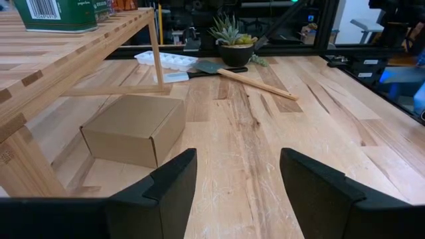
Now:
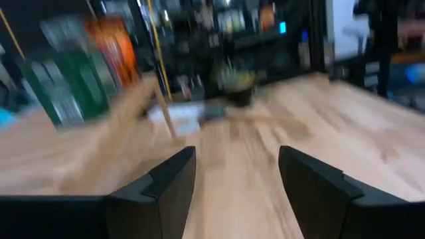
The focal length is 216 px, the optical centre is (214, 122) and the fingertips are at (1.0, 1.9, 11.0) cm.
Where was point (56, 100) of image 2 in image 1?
out of view
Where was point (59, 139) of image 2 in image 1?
[26, 37]
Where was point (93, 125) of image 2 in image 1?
[73, 33]
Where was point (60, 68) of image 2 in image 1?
out of view
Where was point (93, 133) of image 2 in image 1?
[71, 41]
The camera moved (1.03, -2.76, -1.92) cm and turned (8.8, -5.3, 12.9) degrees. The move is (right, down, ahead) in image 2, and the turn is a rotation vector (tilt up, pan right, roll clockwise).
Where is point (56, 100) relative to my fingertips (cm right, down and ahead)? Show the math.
Same point in image 1: out of view, so can't triangulate
Depth by eye ≈ 23.3 cm
Right of the camera ≈ -17.4 cm
Down from the camera ≈ -2.4 cm
From the fingertips = (right, down, depth) - fingertips = (-17.4, -2.4, 23.3) - (1.0, 1.9, 11.0) = (-18.4, -4.3, 12.3) cm
Is that point where the fingertips would close? no
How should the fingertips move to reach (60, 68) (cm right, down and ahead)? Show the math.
Same point in image 1: out of view, so can't triangulate
Depth by eye ≈ 22.3 cm
Right of the camera ≈ -16.2 cm
Down from the camera ≈ -5.7 cm
From the fingertips = (right, down, depth) - fingertips = (-16.2, -5.7, 22.3) - (1.0, 1.9, 11.0) = (-17.2, -7.6, 11.3) cm
Is that point where the fingertips would close? no
